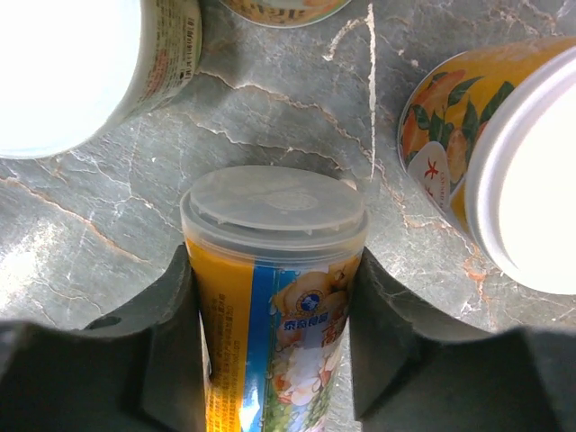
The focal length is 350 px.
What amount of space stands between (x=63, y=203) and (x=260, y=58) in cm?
10.9

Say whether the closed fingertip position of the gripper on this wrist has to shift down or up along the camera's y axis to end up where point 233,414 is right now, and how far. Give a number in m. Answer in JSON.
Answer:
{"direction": "down", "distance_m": 0.030}

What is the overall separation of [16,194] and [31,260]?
3.4 centimetres

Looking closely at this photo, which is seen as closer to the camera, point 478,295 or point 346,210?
point 346,210

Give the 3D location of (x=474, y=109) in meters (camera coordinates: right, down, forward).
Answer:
(0.050, -0.029, 0.094)

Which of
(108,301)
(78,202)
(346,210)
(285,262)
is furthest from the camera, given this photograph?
(108,301)

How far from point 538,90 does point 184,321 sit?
0.09 m

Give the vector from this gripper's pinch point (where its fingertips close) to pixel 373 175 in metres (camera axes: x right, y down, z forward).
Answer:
(0.040, -0.035, 0.007)

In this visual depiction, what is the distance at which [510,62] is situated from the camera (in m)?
0.09

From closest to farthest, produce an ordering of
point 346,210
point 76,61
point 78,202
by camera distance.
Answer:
point 76,61
point 346,210
point 78,202

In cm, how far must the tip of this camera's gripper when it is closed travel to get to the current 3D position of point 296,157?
4.3

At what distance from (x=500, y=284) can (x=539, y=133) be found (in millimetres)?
130

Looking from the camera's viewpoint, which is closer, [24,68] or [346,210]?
[24,68]

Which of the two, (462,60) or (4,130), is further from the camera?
(462,60)

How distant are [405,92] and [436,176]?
0.05 m

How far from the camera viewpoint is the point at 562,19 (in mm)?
133

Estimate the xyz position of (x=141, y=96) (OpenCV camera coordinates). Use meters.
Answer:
(-0.037, -0.031, 0.089)

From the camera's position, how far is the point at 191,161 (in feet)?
0.50

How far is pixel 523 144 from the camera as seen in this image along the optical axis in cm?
7.8

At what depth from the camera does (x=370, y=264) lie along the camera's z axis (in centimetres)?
11.7

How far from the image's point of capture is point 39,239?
16.5 cm

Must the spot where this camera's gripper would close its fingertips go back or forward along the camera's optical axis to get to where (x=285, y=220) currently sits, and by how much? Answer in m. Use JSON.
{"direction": "back", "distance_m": 0.047}

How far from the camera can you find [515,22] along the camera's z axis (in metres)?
0.13

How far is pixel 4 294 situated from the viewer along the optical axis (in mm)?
177

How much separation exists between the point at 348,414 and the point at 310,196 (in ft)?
0.24

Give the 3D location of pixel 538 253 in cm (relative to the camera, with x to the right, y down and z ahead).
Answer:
(6.4, 0.9, 8.9)

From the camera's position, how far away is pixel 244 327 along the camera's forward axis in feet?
0.34
